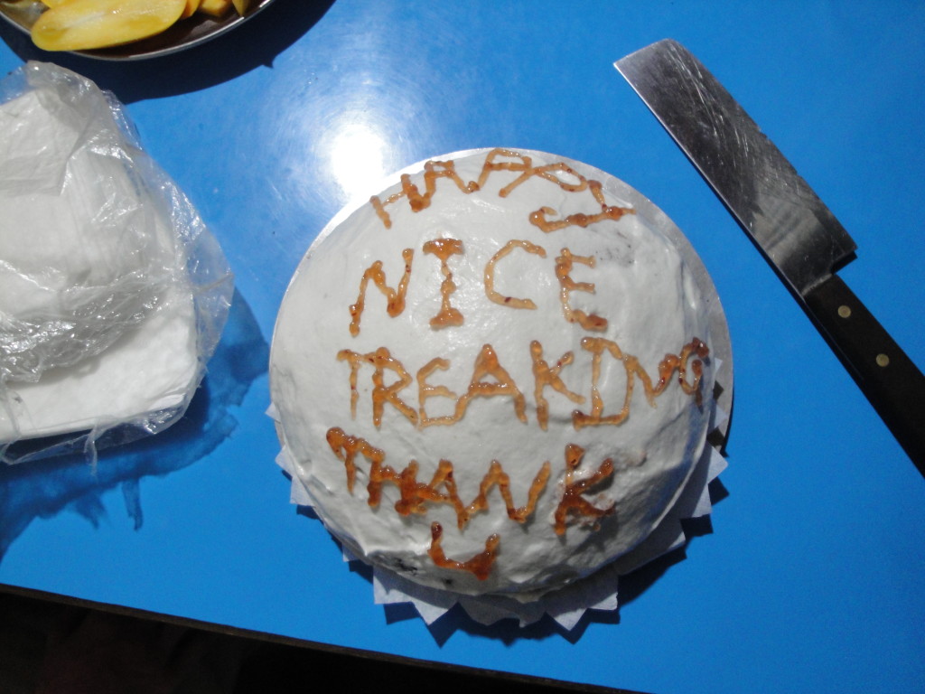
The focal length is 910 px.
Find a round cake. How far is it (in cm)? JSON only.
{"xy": [492, 375], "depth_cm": 47.7}
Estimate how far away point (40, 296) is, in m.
0.57
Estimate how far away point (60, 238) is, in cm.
57.2
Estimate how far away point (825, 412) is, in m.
0.63
